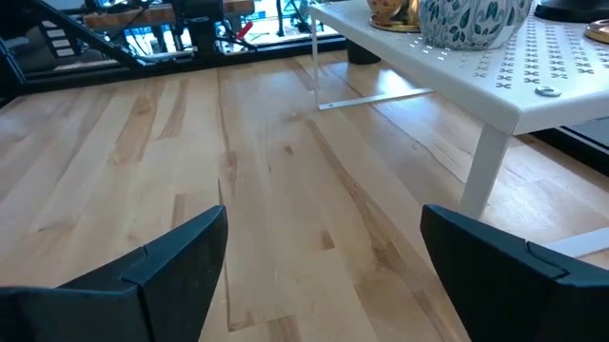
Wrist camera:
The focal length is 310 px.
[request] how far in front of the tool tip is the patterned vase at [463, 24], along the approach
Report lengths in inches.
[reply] around 4.0 inches
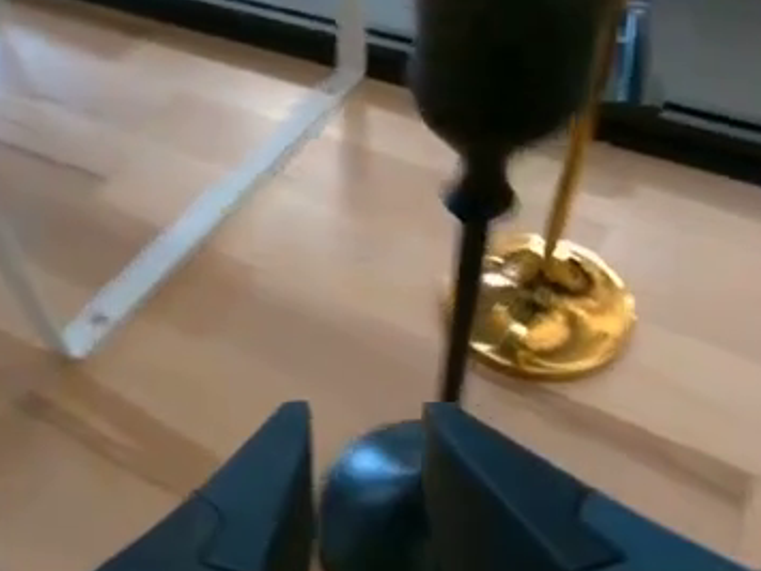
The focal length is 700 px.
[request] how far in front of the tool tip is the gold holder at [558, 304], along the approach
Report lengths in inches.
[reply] around 5.2 inches
